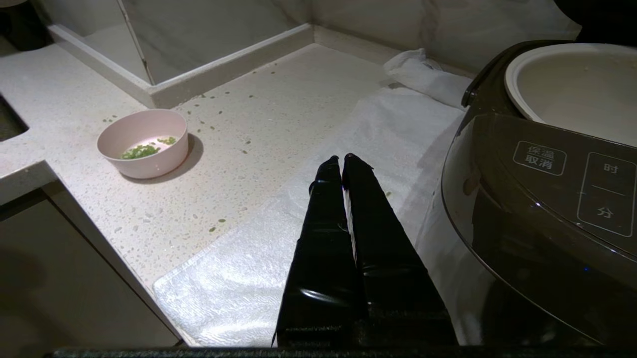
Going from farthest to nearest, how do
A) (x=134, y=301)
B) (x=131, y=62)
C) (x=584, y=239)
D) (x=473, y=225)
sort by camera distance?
(x=134, y=301) > (x=131, y=62) > (x=473, y=225) > (x=584, y=239)

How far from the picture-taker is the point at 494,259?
160mm

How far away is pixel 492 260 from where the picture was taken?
0.529ft

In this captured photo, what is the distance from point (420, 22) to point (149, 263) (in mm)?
600

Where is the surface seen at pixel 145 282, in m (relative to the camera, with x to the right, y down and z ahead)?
(-0.183, 0.108, 0.338)

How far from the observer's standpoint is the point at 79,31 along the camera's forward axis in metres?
0.653

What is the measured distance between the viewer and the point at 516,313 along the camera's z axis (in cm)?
16.2

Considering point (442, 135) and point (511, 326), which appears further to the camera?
point (442, 135)

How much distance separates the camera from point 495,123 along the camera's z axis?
178mm

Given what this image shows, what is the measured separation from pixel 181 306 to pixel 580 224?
314 millimetres

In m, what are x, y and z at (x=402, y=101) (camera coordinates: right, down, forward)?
(0.143, -0.136, 0.550)

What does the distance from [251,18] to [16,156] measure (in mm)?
458

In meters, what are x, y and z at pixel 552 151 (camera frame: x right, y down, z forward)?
(0.117, -0.014, 0.159)

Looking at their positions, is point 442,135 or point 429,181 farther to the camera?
point 442,135

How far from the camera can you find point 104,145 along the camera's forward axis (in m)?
0.444

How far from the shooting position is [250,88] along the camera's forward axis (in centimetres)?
62.2

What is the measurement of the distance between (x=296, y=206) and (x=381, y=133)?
0.636 feet

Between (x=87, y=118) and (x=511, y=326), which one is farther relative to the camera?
(x=87, y=118)

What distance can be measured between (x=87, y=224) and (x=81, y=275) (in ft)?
0.431

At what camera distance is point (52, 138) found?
51.5 centimetres

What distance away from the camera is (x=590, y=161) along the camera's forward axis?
0.152 m

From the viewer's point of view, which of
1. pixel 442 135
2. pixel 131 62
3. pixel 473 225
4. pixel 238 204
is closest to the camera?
pixel 473 225

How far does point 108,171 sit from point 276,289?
0.321m
